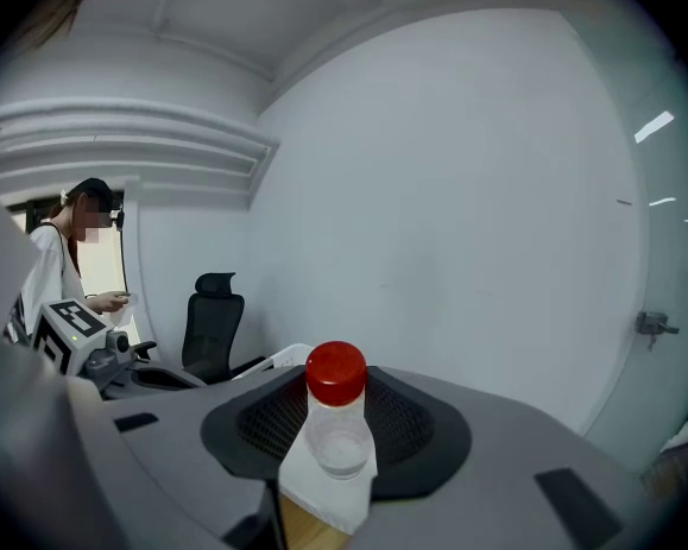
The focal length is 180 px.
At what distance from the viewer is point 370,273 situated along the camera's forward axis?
2.805 feet

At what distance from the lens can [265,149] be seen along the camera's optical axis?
1.18 m

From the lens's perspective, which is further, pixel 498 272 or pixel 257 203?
pixel 257 203

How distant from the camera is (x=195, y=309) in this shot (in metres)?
1.04

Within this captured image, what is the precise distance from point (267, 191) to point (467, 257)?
1358 millimetres

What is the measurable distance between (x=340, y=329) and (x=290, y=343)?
56.7cm

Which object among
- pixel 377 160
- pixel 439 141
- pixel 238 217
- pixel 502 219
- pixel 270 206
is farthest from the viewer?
pixel 238 217

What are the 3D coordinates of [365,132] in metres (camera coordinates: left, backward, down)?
(-0.109, -0.748, -0.701)

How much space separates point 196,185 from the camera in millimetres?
1088

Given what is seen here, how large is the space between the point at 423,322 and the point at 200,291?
139.9cm

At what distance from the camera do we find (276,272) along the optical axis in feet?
4.29

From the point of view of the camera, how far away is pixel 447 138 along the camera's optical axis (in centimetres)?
56.0

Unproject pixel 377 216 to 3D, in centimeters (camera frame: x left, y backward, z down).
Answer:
(-15.2, -79.2, -26.5)

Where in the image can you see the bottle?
[339,428]

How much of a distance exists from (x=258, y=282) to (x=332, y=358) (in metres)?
1.58

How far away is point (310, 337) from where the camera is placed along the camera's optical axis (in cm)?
118.5

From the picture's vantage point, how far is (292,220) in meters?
1.12

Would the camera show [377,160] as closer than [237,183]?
Yes
